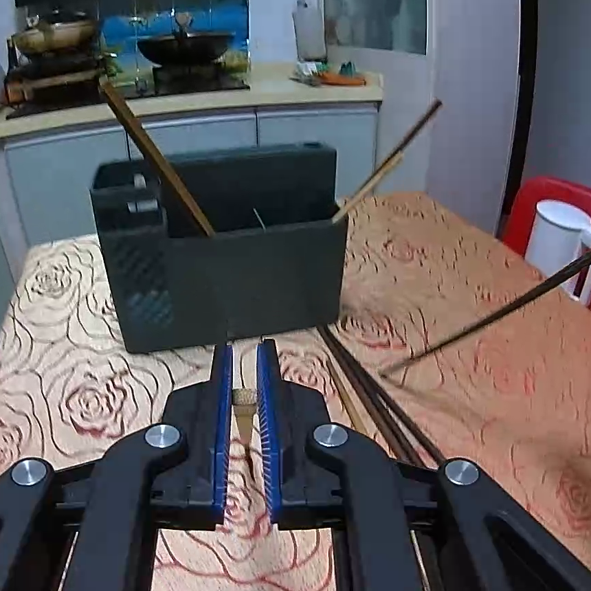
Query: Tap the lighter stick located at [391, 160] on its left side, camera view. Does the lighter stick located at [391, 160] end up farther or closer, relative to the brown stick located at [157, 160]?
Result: Farther
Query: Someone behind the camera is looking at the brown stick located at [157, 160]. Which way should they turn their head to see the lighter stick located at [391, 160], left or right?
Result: Right
